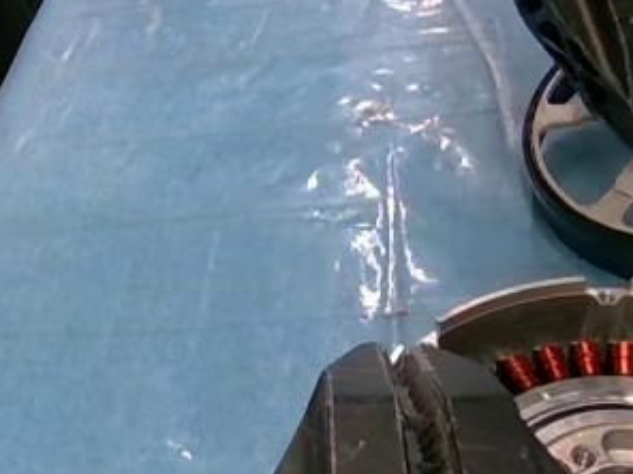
What depth would a depth sensor at the camera report for the surface at column 88, row 73?
Options: 285 mm | 65 mm | 175 mm | 107 mm
Answer: 285 mm
Along the viewing direction, how far away is the surface at column 332, row 114?
Options: 255 mm | 1147 mm | 2431 mm | 541 mm
Answer: 255 mm
the camera and the surface at column 120, row 438 more than 410 mm apart?
Options: Yes | No
Answer: No
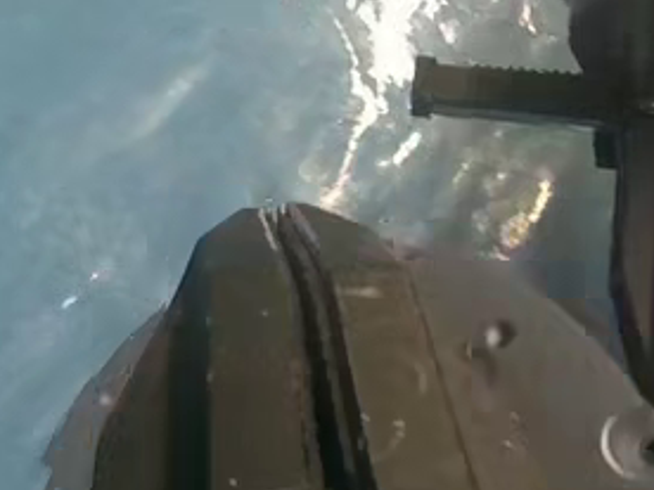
What depth would a depth sensor at the camera report for the surface at column 515, row 200?
Options: 394 mm | 598 mm | 259 mm
Answer: 259 mm
Along the viewing direction, how far away is the surface at column 622, row 62?
Options: 188 mm | 353 mm
Answer: 188 mm
the camera and the surface at column 652, row 41 more than 300 mm apart?
Options: No | Yes
Answer: No
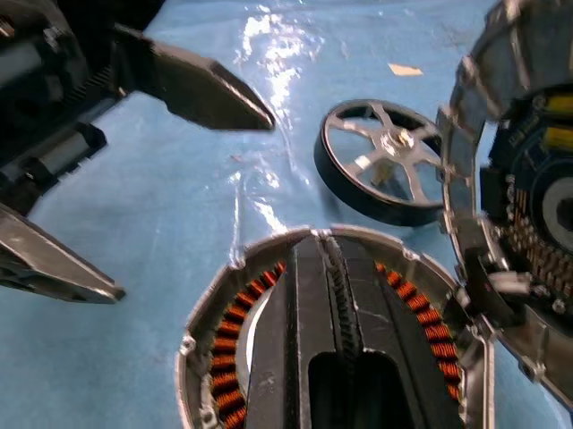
What depth would a depth sensor at the camera report for the surface at column 202, row 172?
Options: 227 mm | 109 mm | 52 mm | 472 mm
Answer: 227 mm
Along the viewing direction, how far away is the surface at column 298, row 324?
Options: 108 mm | 62 mm
Answer: 62 mm
the camera and the surface at column 214, row 261 more than 300 mm apart?
Options: No | Yes
Answer: No
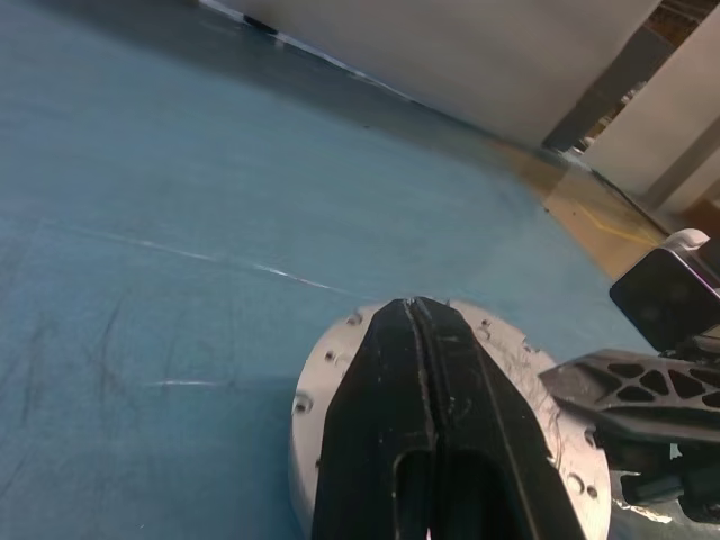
What depth would a depth sensor at the camera report for the surface at column 495, row 415?
Options: 44 mm | 62 mm
Answer: 62 mm
Along the viewing direction, how far away is the surface at column 245, row 320?
Options: 195 mm | 409 mm | 282 mm
Answer: 195 mm
the camera and the surface at column 97, row 263 more than 400 mm apart?
Options: Yes | No
Answer: No
